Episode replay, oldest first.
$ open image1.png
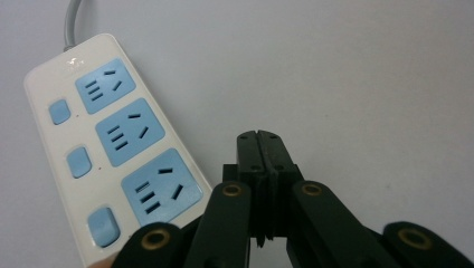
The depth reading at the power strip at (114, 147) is 139 mm.
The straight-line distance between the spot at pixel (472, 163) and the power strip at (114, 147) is 213 mm.
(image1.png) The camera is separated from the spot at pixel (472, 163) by 145 mm.
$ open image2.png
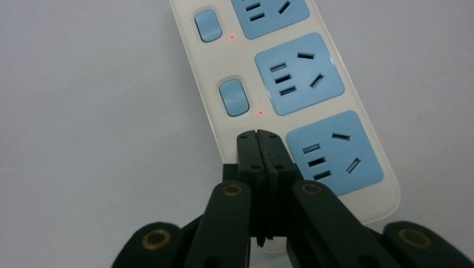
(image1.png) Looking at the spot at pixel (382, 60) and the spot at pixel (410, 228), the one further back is the spot at pixel (382, 60).
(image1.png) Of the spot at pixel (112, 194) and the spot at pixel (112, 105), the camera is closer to the spot at pixel (112, 194).
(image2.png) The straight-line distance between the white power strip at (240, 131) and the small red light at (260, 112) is 13 mm.
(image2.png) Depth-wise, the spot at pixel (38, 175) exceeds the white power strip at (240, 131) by 40 mm.
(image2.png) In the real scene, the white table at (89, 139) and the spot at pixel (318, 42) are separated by 149 mm, point to point.
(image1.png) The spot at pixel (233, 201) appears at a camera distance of 66 mm.
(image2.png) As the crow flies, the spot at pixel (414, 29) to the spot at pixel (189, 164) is 157 mm.
